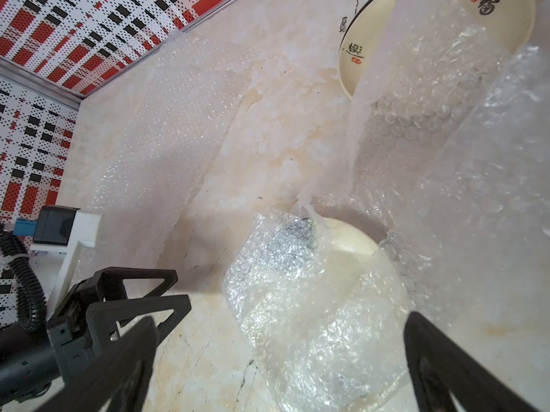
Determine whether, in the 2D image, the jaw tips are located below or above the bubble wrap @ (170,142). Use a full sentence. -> In the 2D image, the jaw tips are below the bubble wrap @ (170,142).
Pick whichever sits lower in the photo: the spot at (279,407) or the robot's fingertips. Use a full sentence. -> In the photo, the spot at (279,407) appears lower than the robot's fingertips.
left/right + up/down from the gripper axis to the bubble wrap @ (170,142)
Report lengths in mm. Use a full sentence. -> In the tool frame, pointing the fingers straight at the bubble wrap @ (170,142) calls for a shift of 183 millimetres left and 34 millimetres down.
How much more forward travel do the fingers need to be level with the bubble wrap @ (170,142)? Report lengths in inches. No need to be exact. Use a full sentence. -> The remaining forward travel before the fingers are even with the bubble wrap @ (170,142) is 14 inches.
